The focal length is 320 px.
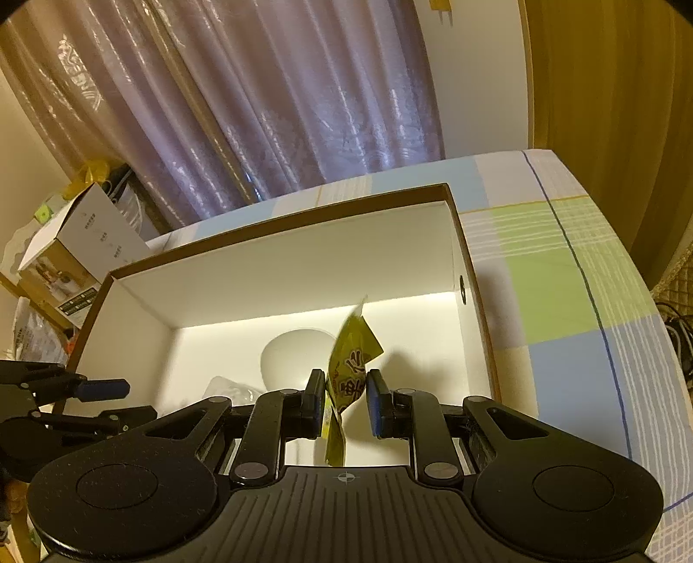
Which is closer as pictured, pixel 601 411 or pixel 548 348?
pixel 601 411

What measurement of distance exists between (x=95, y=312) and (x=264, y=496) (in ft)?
1.044

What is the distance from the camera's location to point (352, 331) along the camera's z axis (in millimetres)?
140

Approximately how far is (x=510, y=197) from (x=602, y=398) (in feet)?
0.807

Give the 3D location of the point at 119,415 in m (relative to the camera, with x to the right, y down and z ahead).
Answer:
(-0.166, 0.085, 0.184)

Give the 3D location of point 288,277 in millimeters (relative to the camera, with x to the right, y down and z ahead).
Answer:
(-49, -19, 275)

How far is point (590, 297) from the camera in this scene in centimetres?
23.4

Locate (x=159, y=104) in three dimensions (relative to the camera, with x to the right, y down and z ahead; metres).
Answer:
(-0.755, -0.790, 0.972)

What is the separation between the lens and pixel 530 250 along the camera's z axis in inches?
11.19

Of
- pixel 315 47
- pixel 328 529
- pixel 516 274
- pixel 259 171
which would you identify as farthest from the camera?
pixel 259 171

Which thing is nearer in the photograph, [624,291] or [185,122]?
[624,291]

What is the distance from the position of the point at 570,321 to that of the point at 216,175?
1.405 meters

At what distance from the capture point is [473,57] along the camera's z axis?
492 millimetres

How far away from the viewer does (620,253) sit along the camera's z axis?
243 mm

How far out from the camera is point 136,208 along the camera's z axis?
1229 millimetres

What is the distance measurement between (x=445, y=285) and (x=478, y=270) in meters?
0.046

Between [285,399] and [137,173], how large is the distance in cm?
163.7

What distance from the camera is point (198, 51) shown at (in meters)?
0.846

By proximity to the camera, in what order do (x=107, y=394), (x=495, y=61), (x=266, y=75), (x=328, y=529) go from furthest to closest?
(x=266, y=75), (x=495, y=61), (x=107, y=394), (x=328, y=529)

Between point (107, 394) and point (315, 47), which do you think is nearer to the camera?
point (107, 394)

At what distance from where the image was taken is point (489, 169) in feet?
1.219

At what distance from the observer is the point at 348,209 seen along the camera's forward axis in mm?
217

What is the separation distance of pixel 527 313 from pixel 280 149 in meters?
1.251
